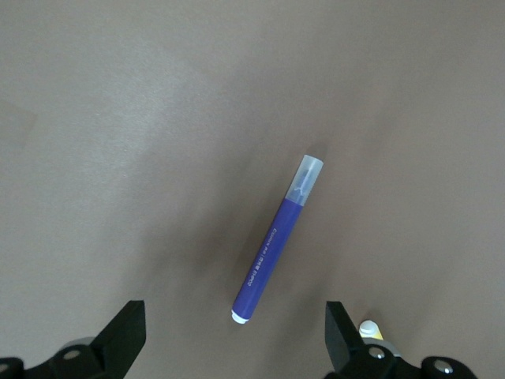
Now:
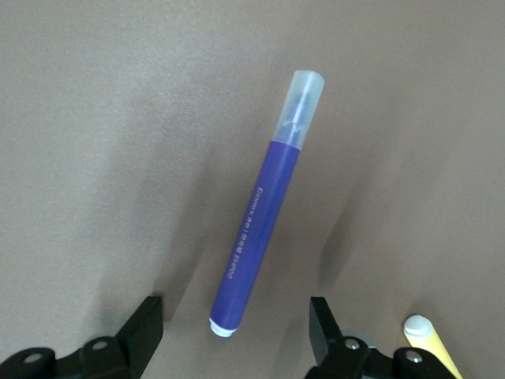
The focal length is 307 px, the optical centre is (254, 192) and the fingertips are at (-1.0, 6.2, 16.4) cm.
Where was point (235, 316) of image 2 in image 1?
[250, 311]
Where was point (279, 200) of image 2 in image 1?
[286, 238]
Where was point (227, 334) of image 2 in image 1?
[243, 322]
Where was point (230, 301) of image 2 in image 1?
[247, 300]
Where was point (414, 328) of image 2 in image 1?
[366, 328]
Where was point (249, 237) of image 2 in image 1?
[265, 260]
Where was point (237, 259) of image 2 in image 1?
[255, 273]
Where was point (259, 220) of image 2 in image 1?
[272, 250]
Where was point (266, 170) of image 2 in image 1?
[279, 217]
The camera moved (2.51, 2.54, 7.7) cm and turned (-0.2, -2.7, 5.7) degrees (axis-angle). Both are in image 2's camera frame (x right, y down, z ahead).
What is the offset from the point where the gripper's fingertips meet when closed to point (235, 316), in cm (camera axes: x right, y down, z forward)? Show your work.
In image 1: (250, 311)
Lens distortion: small
Corrected for the turn = (250, 311) rotated by (0.2, 2.7, -5.7) degrees = (276, 309)
Disparity in x = 276 - 235 = 41 px
Pixels from centre = 276 - 254 = 22 px
Depth = (focal length × move right - pixels from centre × move ahead) / disparity = (307 × 2.51 - 22 × 7.7) / 41 = (770.57 - 169.4) / 41 = 601.17 / 41 = 14.7 cm
Right of the camera = (x - centre x) × depth / focal length = (235 - 254) × 14.7 / 307 = -0.9 cm
Down from the camera = (y - centre y) × depth / focal length = (316 - 192) × 14.7 / 307 = 5.9 cm
Offset = (right, down, depth) - fingertips = (-0.9, 5.9, 14.7) - (-1.0, 6.2, 16.4) = (0.1, -0.3, -1.7) cm
If I closed now, would that point be between the fingertips? yes
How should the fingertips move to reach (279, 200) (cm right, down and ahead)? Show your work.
In image 1: (286, 238)
Lens distortion: small
Corrected for the turn = (286, 238) rotated by (0.2, 2.7, -5.7) degrees = (305, 233)
Disparity in y = 233 - 200 = 33 px
Pixels from centre = 233 - 192 = 41 px
Depth = (focal length × move down - pixels from centre × move ahead) / disparity = (307 × 2.54 - 41 × 7.7) / 33 = (779.78 - 315.7) / 33 = 464.08 / 33 = 14.1 cm
Right of the camera = (x - centre x) × depth / focal length = (279 - 254) × 14.1 / 307 = 1.1 cm
Down from the camera = (y - centre y) × depth / focal length = (200 - 192) × 14.1 / 307 = 0.4 cm
Offset = (right, down, depth) - fingertips = (1.1, 0.4, 14.1) - (-1.0, 6.2, 16.4) = (2.1, -5.8, -2.3) cm
If I closed now, would that point be between the fingertips? no
